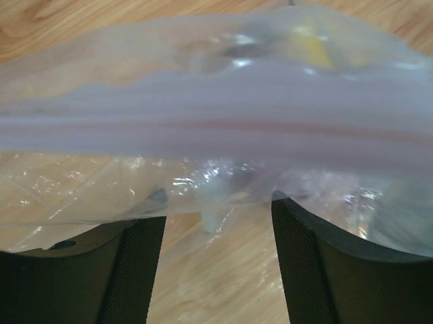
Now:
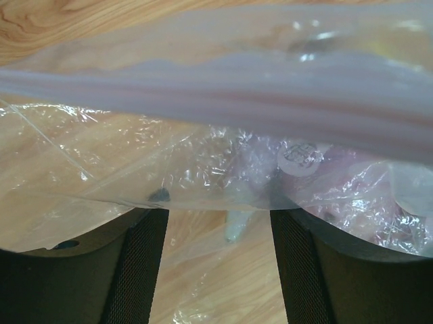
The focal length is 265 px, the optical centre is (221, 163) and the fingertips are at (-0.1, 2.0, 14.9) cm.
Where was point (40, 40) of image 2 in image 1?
[16, 50]
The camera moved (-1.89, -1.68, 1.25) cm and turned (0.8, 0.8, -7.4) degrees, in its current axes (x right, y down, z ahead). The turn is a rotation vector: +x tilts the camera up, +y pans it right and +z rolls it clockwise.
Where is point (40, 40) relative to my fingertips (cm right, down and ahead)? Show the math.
Same point in image 1: (16, 50)
Lens distortion: small
Without the rotation = (16, 50) rotated by (-0.8, -0.8, 7.4) degrees = (28, 27)
Shift in y = 27 - 40 = -13 px
Pixels from centre = 27 - 163 = -136 px
Depth = (focal length × move down - pixels from centre × move ahead) / shift = (265 × (-1.68) - (-136) × 1.25) / (-13) = (-445.2 - (-170)) / (-13) = -275.2 / (-13) = 21.2 cm
Right of the camera ≈ -14.7 cm
Down from the camera ≈ -10.0 cm
From the fingertips = (right, down, depth) - fingertips = (-14.7, -10.0, 21.2) - (-0.1, 2.0, 14.9) = (-14.6, -12.0, 6.3) cm
Is that point where the fingertips would close? no
